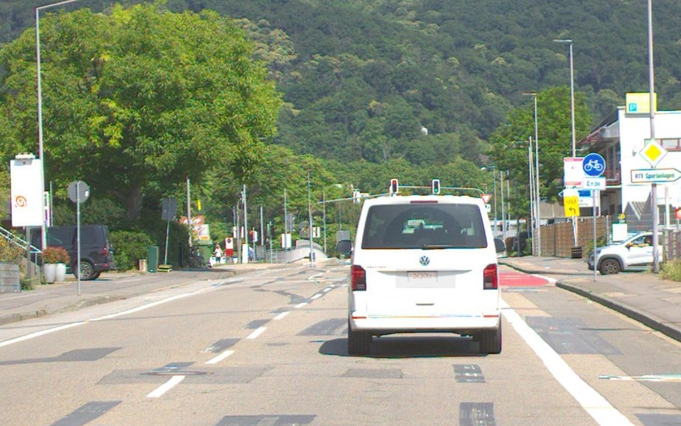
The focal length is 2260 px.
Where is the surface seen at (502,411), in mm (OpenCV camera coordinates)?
(1351, 1646, 18822)

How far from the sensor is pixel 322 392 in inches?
821

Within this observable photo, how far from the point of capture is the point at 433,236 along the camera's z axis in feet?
87.7

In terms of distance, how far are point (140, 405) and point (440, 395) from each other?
8.92 ft

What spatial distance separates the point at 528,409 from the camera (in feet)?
62.1

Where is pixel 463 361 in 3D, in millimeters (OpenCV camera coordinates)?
(1415, 1685, 25892)

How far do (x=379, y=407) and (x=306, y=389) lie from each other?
2.06 metres

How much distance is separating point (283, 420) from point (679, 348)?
1179 centimetres

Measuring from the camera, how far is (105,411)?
62.4 ft

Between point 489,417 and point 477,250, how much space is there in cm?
860

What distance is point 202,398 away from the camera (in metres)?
20.4

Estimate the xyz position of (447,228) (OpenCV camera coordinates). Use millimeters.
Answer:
(1261, 183, 26655)

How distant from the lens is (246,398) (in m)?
20.3

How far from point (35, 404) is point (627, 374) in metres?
6.70

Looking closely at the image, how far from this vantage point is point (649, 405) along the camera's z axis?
1941 centimetres

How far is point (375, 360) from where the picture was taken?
25928mm

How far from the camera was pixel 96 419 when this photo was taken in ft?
60.0

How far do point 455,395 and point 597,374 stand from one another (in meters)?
3.68
